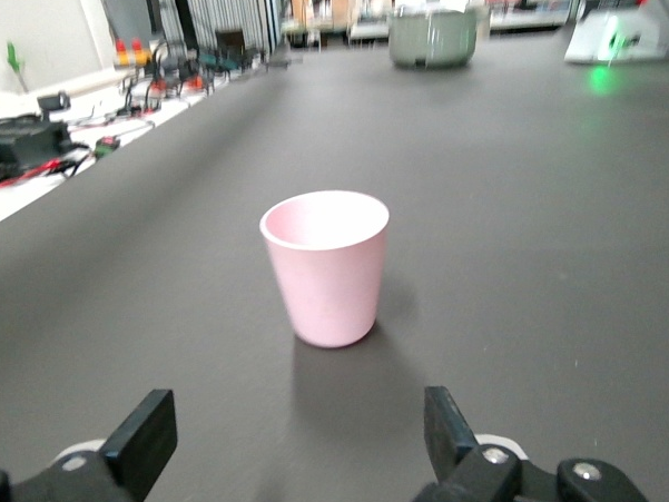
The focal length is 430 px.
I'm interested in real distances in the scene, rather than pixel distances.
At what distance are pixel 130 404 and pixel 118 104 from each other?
1075mm

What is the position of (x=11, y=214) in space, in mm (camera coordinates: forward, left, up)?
(512, 390, 44)

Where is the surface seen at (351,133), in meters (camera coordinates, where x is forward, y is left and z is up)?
(0.703, -0.027, 0.192)

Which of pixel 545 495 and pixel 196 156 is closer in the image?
pixel 545 495

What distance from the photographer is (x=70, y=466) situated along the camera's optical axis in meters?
0.102

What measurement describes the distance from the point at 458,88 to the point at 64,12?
2458 millimetres

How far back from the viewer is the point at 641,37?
1.027m

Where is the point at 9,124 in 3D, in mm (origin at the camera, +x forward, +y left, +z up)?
(724, 553, 216)

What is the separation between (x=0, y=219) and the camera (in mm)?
501

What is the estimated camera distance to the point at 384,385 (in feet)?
0.813

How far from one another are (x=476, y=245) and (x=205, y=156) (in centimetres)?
44.6

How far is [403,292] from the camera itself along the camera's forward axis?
325mm

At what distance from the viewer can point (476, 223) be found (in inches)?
16.10

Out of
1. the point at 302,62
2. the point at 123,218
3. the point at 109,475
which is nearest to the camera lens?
the point at 109,475

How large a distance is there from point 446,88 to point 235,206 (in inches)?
26.29

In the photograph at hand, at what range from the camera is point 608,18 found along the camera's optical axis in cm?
102.1

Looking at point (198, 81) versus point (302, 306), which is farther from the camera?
point (198, 81)

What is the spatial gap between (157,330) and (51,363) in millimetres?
69

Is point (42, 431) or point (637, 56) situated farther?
point (637, 56)

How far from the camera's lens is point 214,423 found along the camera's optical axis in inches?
9.17

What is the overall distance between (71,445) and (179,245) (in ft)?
0.710

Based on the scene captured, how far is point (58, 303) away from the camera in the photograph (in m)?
0.343

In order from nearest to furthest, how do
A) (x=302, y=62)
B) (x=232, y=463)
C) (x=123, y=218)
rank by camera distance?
(x=232, y=463), (x=123, y=218), (x=302, y=62)
